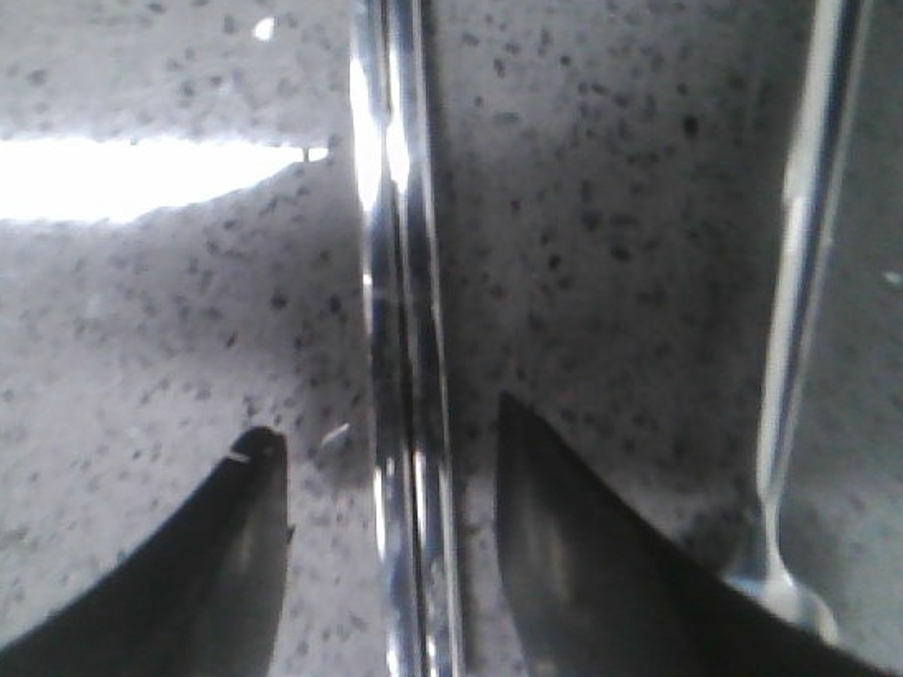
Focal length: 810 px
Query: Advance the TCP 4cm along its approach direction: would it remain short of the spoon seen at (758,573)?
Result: no
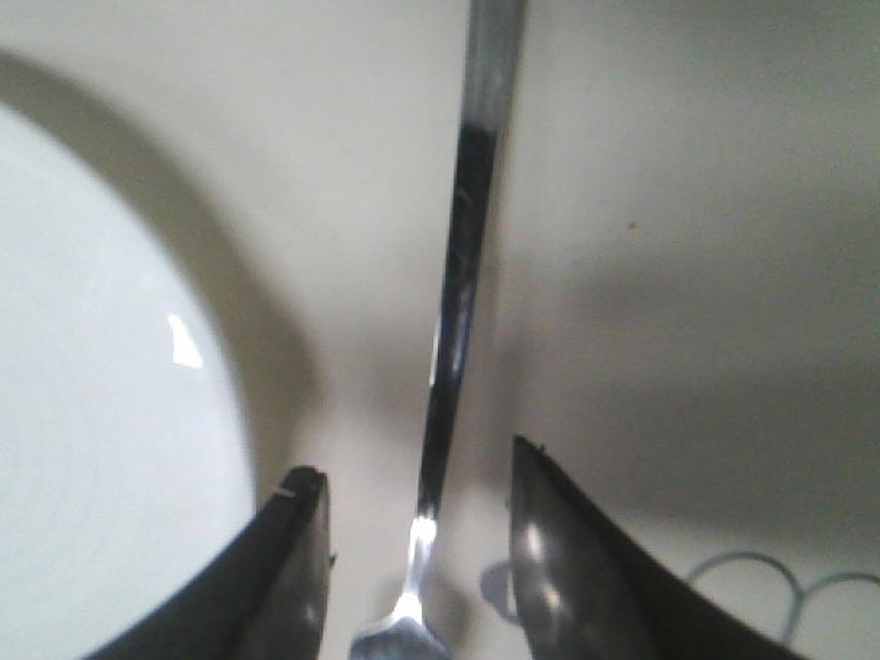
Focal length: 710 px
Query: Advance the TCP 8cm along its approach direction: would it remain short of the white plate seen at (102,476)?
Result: no
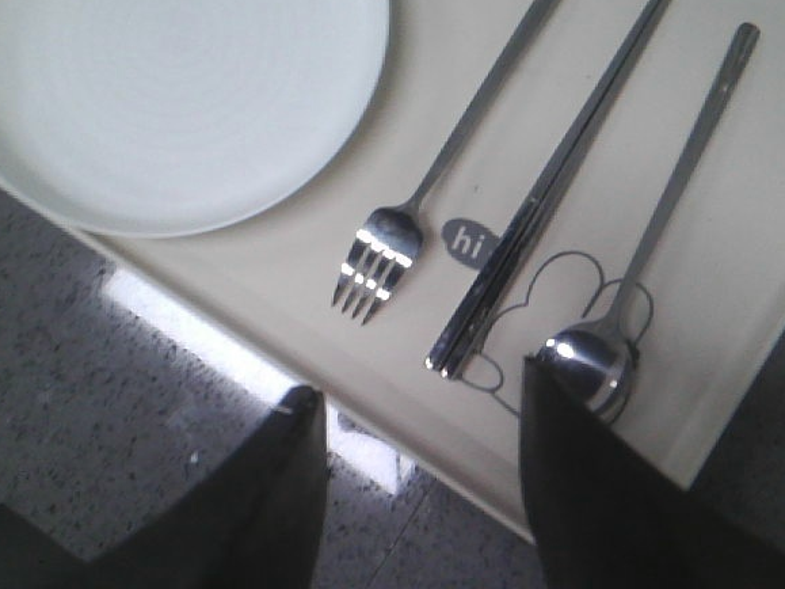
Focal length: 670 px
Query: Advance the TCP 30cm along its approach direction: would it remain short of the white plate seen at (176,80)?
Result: no
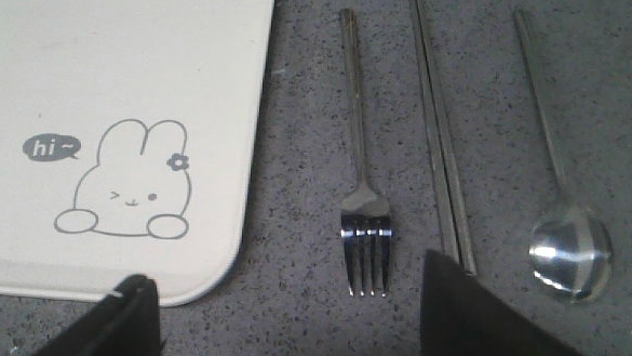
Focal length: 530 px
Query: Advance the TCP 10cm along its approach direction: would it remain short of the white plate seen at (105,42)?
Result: yes
